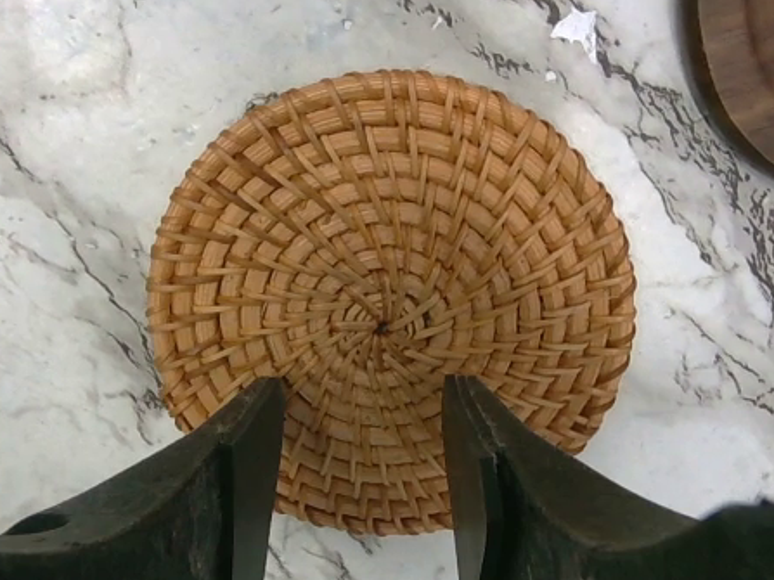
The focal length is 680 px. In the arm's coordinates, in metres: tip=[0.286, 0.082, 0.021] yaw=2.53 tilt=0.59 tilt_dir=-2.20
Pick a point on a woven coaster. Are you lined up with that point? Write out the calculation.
Woven coaster: at (390, 300)
Spot straight below the gripper: (362, 376)
Error right in the picture ≈ 0.006 m
Error up in the picture ≈ 0.018 m
Picture right, in the arm's axes = (cos(yaw), sin(yaw)) = (cos(2.53), sin(2.53)) = (-0.819, 0.574)
Picture up, in the arm's axes = (-sin(yaw), cos(yaw)) = (-0.574, -0.819)
Move = error right × picture right + error up × picture up = 0.006 × (-0.819, 0.574) + 0.018 × (-0.574, -0.819) = (-0.015, -0.011) m
New position = tip + move = (0.286, 0.082) + (-0.015, -0.011) = (0.271, 0.071) m
Length of the move = √((-0.015)² + (-0.011)²) = 0.019 m
Lined up (within 0.02 m)? 0.019 < 0.02, so yes
